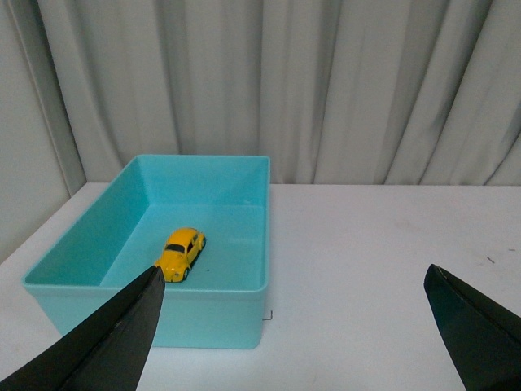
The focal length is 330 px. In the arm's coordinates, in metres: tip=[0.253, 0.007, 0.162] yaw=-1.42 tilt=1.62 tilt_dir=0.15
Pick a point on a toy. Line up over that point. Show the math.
Toy: at (185, 243)
Where the gripper would land: below the picture
Error right in the picture ≈ -0.105 m
Error up in the picture ≈ 0.276 m
Picture right, in the arm's axes = (cos(yaw), sin(yaw)) = (cos(-1.42), sin(-1.42)) = (0.150, -0.989)
Picture up, in the arm's axes = (-sin(yaw), cos(yaw)) = (0.989, 0.150)
Move = error right × picture right + error up × picture up = -0.105 × (0.150, -0.989) + 0.276 × (0.989, 0.150) = (0.257, 0.145) m
Goal = tip + move = (0.253, 0.007) + (0.257, 0.145) = (0.510, 0.152) m
Distance to move = √(0.257² + 0.145²) = 0.295 m
Lined up before moving (within 0.02 m)? 0.295 ≥ 0.02, so no
